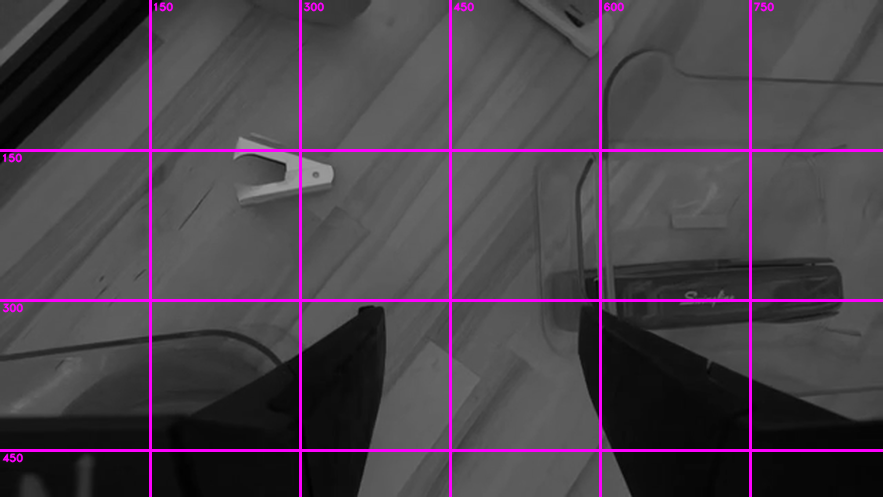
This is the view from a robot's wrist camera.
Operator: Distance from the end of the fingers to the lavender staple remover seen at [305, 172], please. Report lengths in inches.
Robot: ~7.3 inches
